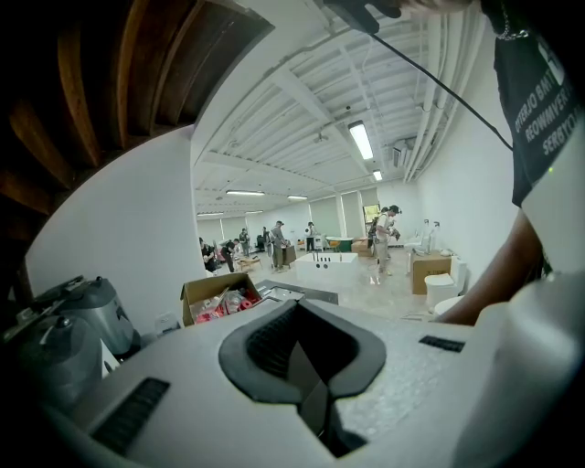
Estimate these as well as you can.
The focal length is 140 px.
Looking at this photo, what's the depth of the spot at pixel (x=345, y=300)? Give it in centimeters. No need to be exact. 243 cm.
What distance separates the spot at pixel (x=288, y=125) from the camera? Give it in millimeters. 1714 mm.
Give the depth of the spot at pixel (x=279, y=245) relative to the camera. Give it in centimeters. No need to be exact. 469 cm.
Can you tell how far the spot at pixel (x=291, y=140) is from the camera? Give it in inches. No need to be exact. 82 in.
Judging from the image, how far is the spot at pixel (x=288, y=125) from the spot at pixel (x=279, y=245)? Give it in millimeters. 3593 mm.
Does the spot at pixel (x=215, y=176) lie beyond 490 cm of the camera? No.
